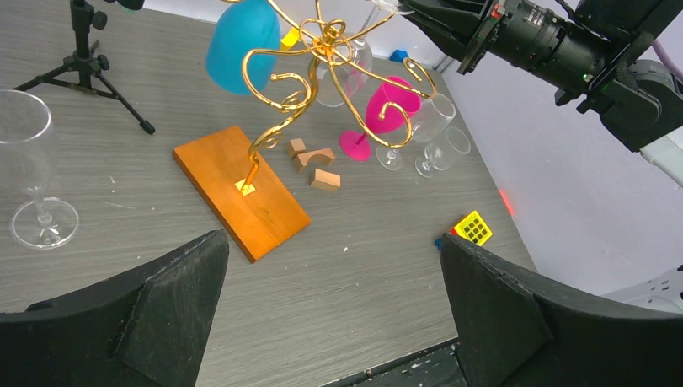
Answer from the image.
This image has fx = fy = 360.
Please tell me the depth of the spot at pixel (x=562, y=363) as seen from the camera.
6.8 cm
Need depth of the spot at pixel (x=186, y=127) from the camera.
59.6 cm
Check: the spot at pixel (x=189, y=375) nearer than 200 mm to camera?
Yep
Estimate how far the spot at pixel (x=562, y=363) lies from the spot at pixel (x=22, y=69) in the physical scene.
70.1 cm
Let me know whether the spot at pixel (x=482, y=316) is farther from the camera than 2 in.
Yep
